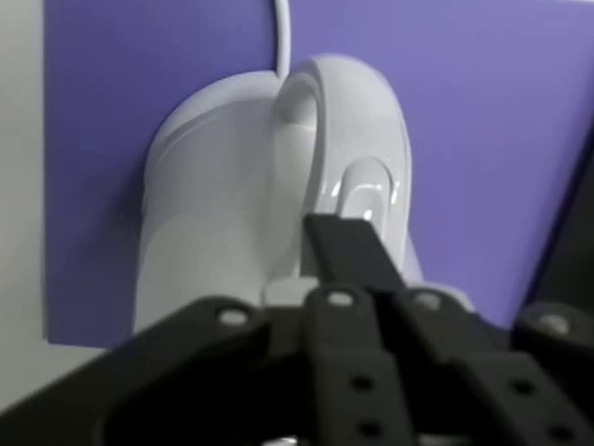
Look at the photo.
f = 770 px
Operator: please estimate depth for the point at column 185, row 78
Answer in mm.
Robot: 396 millimetres.
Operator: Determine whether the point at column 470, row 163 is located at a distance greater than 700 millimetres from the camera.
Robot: No.
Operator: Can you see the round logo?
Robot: No.
